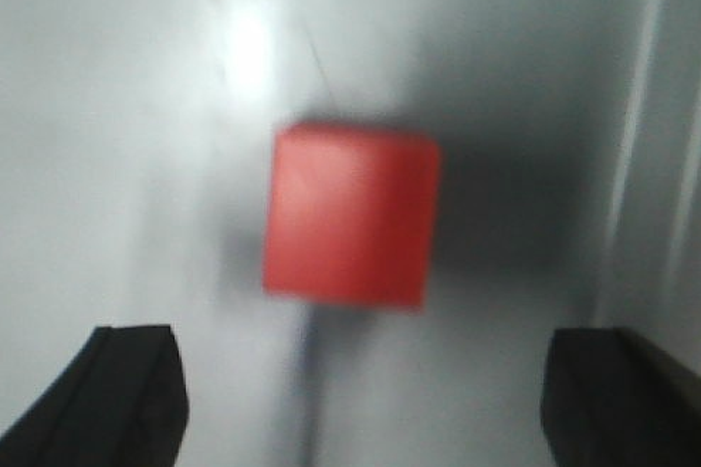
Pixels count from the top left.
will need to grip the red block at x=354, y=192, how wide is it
0.037 m
